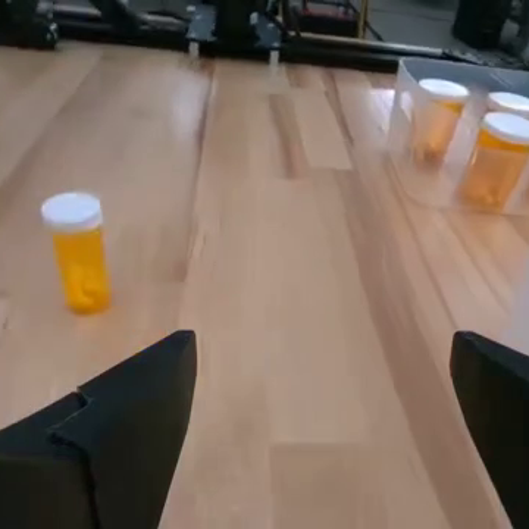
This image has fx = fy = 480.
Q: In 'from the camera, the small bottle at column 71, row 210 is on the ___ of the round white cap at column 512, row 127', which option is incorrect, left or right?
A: Right.
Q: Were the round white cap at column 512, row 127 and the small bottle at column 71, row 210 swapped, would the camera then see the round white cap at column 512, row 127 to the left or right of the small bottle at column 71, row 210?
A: Left.
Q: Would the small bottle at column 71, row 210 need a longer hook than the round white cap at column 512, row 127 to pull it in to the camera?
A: No.
